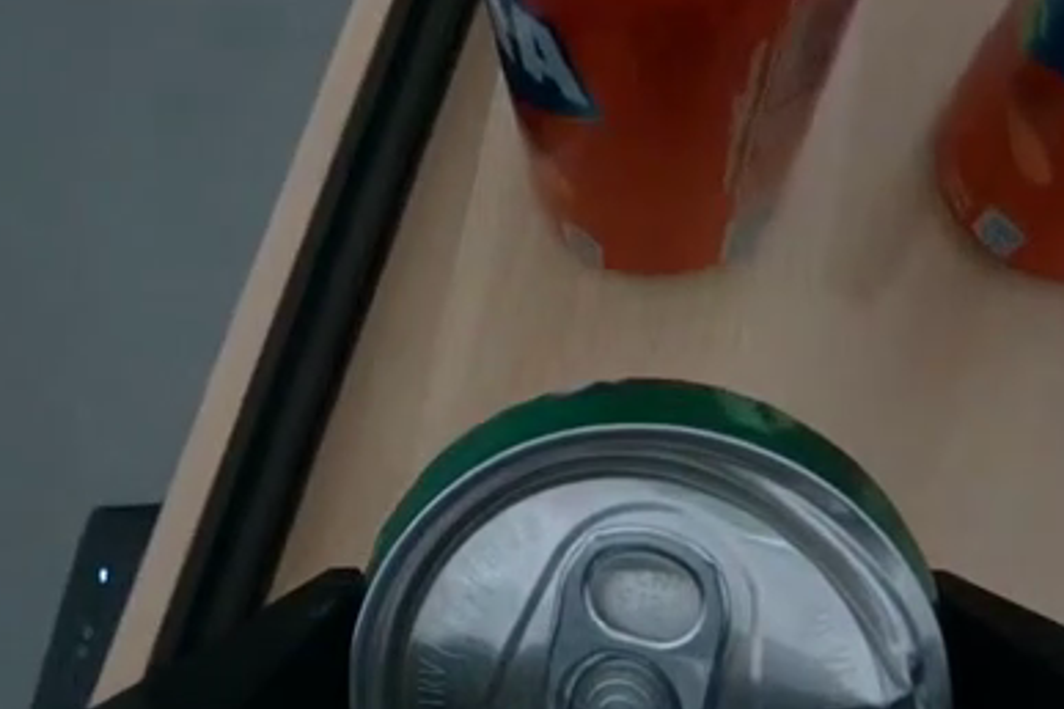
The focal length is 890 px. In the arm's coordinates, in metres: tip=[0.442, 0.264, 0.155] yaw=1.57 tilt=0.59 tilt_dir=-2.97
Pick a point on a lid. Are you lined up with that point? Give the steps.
Lid: pixel (647, 691)
Going straight down, the gripper lands at: (638, 619)
Error right in the image ≈ 0.002 m
Error up in the image ≈ -0.008 m
Image right, in the arm's axes = (cos(yaw), sin(yaw)) = (cos(1.57), sin(1.57)) = (0.001, 1.000)
Image up, in the arm's axes = (-sin(yaw), cos(yaw)) = (-1.000, 0.001)
Move = error right · image right + error up · image up = 0.002 · (0.001, 1.000) + (-0.008) · (-1.000, 0.001) = (0.008, 0.002) m
New position = tip + move = (0.442, 0.264) + (0.008, 0.002) = (0.450, 0.266) m
Length of the move = √(0.008² + 0.002²) = 0.008 m
Lined up (within 0.02 m)? 0.008 < 0.02, so yes
